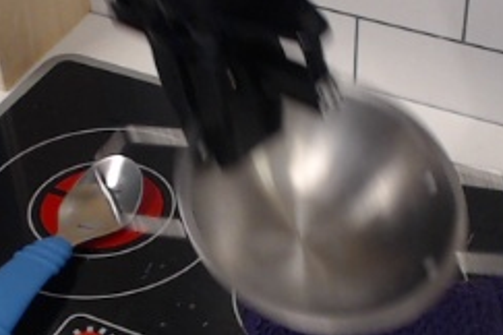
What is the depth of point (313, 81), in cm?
38.2
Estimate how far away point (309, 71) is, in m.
0.380
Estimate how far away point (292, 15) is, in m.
0.377
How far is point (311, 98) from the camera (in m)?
0.383
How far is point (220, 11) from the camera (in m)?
0.386
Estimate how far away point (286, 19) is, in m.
0.376
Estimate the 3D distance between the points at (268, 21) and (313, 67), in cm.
1.9
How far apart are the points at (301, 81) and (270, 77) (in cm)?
1.4
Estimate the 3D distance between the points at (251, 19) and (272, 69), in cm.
1.8
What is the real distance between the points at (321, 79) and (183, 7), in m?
0.050
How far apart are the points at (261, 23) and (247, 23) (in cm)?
0.5
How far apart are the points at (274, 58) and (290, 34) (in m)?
0.025
